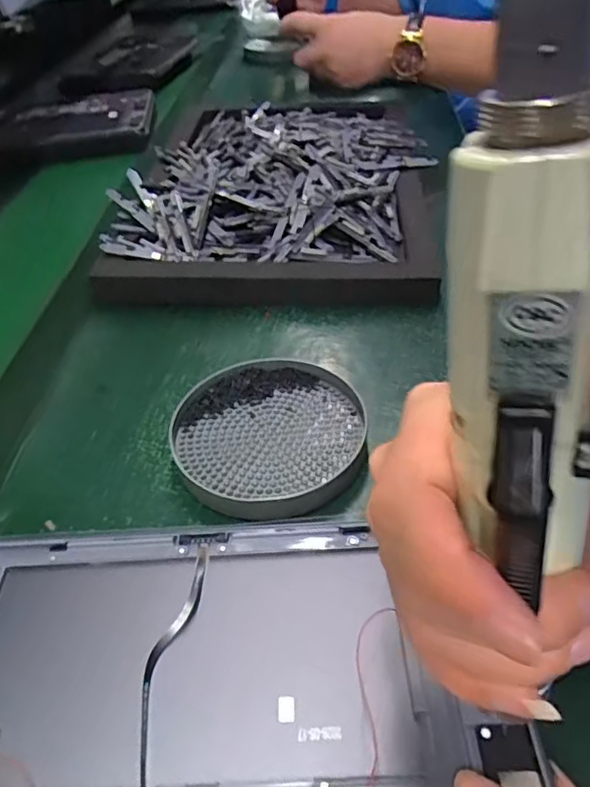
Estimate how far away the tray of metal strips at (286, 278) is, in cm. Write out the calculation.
Edge pixels: (91, 267), (443, 264)
Physical size: about 35.0 cm
Size in the image = sqrt((443 - 91)^2 + (267 - 264)^2) = 352 px
Focal length: about 590 px
Depth = focal length * physical size / size in the image = 590 * 35.0 / 352 = 58.7 cm
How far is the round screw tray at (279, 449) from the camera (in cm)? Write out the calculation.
Edge pixels: (168, 439), (366, 439)
Physical size: about 11.8 cm
Size in the image = 366 - 168 = 198 px
Depth = focal length * physical size / size in the image = 590 * 11.8 / 198 = 35.2 cm
